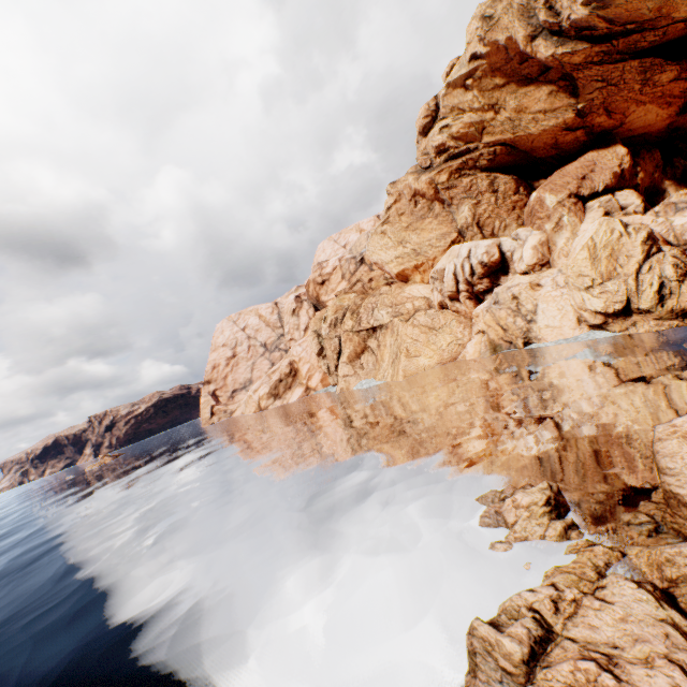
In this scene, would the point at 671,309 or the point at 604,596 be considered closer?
the point at 604,596

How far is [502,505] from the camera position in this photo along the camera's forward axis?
9977mm

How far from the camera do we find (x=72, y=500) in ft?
148

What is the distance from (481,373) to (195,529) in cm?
2448

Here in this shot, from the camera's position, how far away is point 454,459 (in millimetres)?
15297

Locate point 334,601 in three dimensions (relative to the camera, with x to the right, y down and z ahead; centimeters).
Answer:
(-25, 708, 942)

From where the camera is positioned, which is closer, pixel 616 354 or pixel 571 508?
pixel 571 508

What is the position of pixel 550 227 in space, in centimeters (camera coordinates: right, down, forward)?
(2034, -1146, 3381)

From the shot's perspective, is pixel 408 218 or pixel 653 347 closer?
pixel 653 347

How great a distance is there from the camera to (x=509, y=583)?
26.1 ft

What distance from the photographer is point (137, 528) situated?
22.6 metres

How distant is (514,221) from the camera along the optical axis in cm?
4378

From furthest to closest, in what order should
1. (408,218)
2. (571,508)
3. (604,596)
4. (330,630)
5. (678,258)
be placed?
(408,218) → (678,258) → (571,508) → (330,630) → (604,596)

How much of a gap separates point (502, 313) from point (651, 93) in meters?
21.4

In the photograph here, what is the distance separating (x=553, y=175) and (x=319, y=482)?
42443mm

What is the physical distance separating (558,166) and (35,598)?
58189 mm

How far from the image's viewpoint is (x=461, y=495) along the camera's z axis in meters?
12.3

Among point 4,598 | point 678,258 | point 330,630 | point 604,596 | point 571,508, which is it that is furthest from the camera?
point 678,258

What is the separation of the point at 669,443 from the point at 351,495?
1148 centimetres

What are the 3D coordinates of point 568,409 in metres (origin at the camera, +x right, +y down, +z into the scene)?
(10.51, 3.08, 16.05)

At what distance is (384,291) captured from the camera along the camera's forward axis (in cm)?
5766

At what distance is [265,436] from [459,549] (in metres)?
32.1

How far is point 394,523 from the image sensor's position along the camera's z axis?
12.1 m
